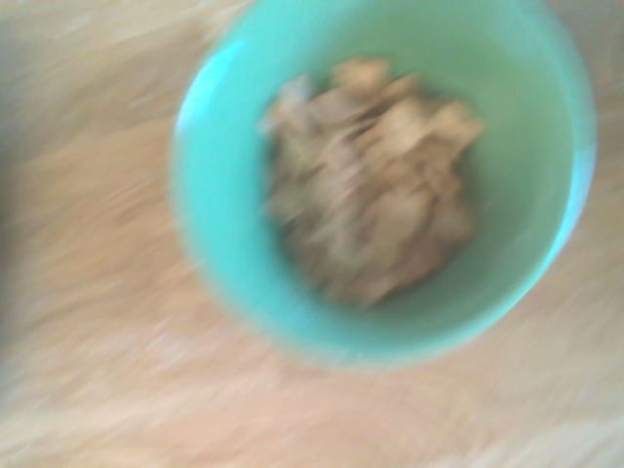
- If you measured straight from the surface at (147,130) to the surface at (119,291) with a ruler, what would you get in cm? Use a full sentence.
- In the real scene, the surface at (147,130) and the surface at (119,291) are separated by 8.4 cm, point to point.
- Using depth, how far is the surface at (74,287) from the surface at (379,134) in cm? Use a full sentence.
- The vector from the surface at (74,287) to the surface at (379,134) has a length of 17.1 cm.
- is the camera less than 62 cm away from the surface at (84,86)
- Yep.
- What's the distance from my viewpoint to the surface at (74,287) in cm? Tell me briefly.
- The surface at (74,287) sits 30.2 cm from the camera.
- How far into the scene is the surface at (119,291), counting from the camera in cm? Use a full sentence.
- The camera sees the surface at (119,291) at a depth of 29.9 cm.
